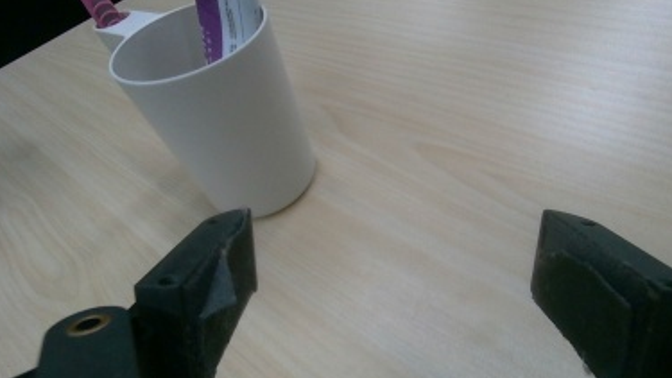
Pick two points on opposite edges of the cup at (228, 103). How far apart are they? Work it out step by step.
Actual span ≈ 6.7 cm
Edges: (154, 128), (289, 84)
Span in the image = √((289 − 154)² + (128 − 84)²) = 142 px
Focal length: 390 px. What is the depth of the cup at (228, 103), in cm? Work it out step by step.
Distance from the camera = focal length × actual span / span in the image = 390 × 6.7 / 142 = 18.4 cm
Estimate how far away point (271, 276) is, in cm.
20.4
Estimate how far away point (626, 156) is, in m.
0.207
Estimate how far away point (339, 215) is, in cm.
22.1
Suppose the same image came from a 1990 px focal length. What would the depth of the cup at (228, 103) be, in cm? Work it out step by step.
Distance from the camera = focal length × actual span / span in the image = 1990 × 6.7 / 142 = 93.9 cm
